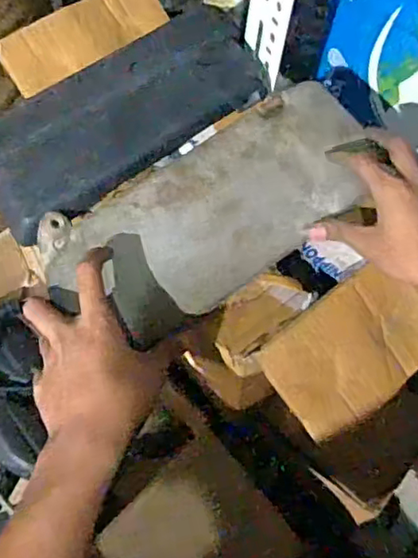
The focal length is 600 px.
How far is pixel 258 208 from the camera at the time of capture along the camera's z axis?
0.543m

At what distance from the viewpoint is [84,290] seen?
462 millimetres

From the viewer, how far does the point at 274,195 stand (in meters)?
0.552

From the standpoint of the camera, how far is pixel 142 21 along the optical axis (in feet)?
2.111

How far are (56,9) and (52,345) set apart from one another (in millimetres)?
384

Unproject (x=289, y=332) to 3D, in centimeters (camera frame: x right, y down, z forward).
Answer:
(6.8, 4.2, 51.7)

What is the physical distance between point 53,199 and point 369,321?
0.306 metres

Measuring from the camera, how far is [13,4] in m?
0.574

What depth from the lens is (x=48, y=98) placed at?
22.48 inches

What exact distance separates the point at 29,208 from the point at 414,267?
338 millimetres

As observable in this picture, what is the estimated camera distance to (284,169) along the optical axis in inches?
22.39

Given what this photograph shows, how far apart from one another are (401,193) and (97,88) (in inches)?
12.28

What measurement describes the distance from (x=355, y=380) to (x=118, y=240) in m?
0.237

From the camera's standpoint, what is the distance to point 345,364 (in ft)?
1.742

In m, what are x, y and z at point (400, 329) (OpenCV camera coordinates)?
(0.173, 0.042, 0.551)

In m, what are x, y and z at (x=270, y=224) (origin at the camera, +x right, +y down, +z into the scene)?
(0.056, -0.052, 0.541)

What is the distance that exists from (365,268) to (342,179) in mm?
91

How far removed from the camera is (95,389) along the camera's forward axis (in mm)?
417
